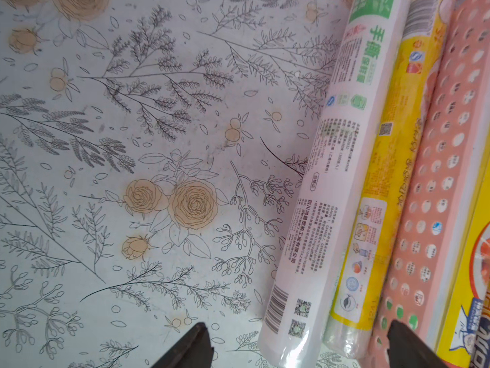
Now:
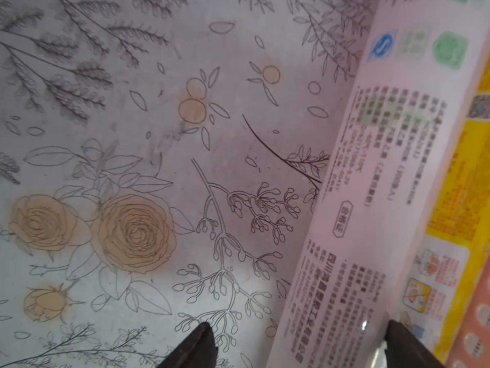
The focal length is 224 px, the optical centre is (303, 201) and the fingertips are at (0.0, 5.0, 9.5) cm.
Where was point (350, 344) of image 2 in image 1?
[320, 247]
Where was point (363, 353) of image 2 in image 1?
[328, 252]
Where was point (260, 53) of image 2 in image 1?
[270, 105]
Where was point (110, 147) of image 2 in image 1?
[185, 154]
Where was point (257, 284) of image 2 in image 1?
[266, 239]
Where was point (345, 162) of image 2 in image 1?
[315, 154]
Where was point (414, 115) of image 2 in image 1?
[345, 129]
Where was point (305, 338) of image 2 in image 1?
[296, 249]
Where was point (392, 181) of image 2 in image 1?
[337, 160]
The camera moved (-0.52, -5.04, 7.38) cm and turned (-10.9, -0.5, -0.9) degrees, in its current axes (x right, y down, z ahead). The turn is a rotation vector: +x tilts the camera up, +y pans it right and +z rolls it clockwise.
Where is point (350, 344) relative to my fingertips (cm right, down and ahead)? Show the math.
In image 1: (320, 247)
Lens distortion: small
Without the rotation = (320, 247) rotated by (10.9, 0.5, 0.9) degrees = (321, 204)
Parallax in y = 204 - 344 = -140 px
Pixels from centre = 204 - 201 = 3 px
Depth = (focal length * move down - pixels from centre * move ahead) / parallax = (224 * (-5.04) - 3 * 7.38) / (-140) = (-1128.96 - 22.14) / (-140) = -1151.1 / (-140) = 8.2 cm
Right of the camera: about 1.7 cm
Down from the camera: about 4.9 cm
Offset = (right, down, depth) - fingertips = (1.7, 4.9, 8.2) - (0.0, 5.0, 9.5) = (1.7, -0.1, -1.3) cm
Between the fingers? yes
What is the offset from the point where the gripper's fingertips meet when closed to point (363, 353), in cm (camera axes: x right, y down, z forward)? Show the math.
In image 1: (328, 252)
Lens distortion: small
Without the rotation = (328, 252) rotated by (10.9, 0.5, 0.9) degrees = (329, 209)
Parallax in y = 209 - 353 = -144 px
Pixels from centre = 209 - 201 = 8 px
Depth = (focal length * move down - pixels from centre * move ahead) / parallax = (224 * (-5.04) - 8 * 7.38) / (-144) = (-1128.96 - 59.04) / (-144) = -1188 / (-144) = 8.2 cm
Right of the camera: about 2.2 cm
Down from the camera: about 5.3 cm
Offset = (right, down, depth) - fingertips = (2.2, 5.3, 8.2) - (0.0, 5.0, 9.5) = (2.2, 0.3, -1.3) cm
Between the fingers? maybe
